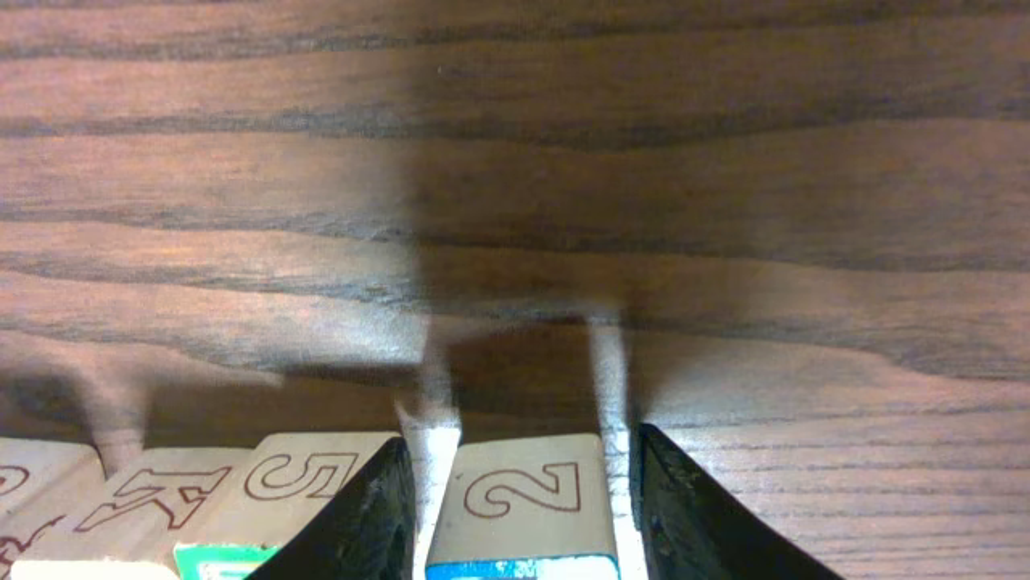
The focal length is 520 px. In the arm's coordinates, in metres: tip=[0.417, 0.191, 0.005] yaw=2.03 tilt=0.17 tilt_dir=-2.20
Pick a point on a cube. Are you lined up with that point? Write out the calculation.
Cube: pixel (523, 526)
Spot straight below the gripper: (508, 479)
Offset right in the picture: about 0.004 m
Offset up in the picture: about 0.000 m
Picture right, in the arm's axes = (cos(yaw), sin(yaw)) = (cos(2.03), sin(2.03)) = (-0.443, 0.896)
Picture up, in the arm's axes = (-sin(yaw), cos(yaw)) = (-0.896, -0.443)
Move = offset right * picture right + offset up * picture up = 0.004 * (-0.443, 0.896) + 0.000 * (-0.896, -0.443) = (-0.002, 0.004) m
Goal = tip + move = (0.417, 0.191) + (-0.002, 0.004) = (0.415, 0.195) m
Length of the move = sqrt((-0.002)^2 + 0.004^2) = 0.004 m
Lined up (within 0.02 m)? 0.004 < 0.02, so yes
